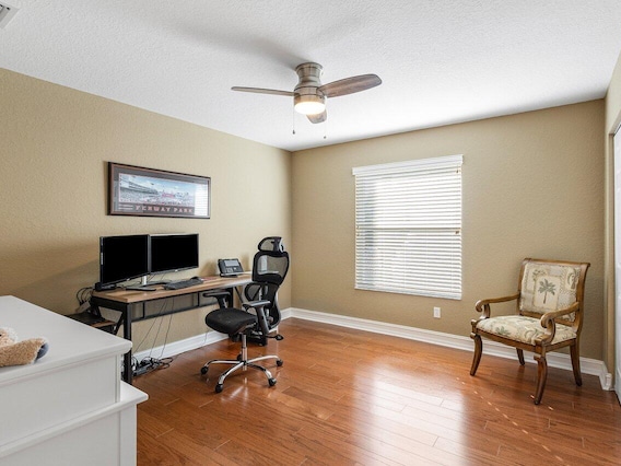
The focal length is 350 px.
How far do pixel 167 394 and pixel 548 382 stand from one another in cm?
321

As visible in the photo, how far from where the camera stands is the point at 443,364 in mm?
3393

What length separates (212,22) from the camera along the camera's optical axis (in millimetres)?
2043

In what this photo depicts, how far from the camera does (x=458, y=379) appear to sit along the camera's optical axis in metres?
3.07

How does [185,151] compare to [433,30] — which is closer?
[433,30]

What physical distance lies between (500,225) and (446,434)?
88.8 inches

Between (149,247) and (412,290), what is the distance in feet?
9.69

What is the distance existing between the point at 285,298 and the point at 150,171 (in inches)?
103

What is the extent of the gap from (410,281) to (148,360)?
9.83 feet

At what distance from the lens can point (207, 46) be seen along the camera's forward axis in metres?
2.30

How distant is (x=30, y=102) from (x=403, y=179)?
3.70m

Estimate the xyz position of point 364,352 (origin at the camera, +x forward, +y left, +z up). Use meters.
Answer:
(3.73, -0.58, -1.28)

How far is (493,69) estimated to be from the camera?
2.59 meters

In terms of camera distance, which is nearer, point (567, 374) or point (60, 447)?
point (60, 447)

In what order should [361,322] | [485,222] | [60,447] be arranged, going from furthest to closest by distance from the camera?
[361,322] > [485,222] > [60,447]

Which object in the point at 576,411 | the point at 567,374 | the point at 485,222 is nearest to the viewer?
the point at 576,411

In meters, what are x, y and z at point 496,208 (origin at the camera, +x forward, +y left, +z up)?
(3.65, -1.97, 0.26)

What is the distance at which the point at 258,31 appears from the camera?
212 centimetres

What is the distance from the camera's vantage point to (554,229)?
3.34 metres

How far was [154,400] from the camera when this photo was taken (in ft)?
8.84

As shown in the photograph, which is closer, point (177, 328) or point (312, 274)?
point (177, 328)

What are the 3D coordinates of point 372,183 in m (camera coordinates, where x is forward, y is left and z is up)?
(4.54, -0.81, 0.65)

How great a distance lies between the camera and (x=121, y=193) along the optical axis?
10.9 ft
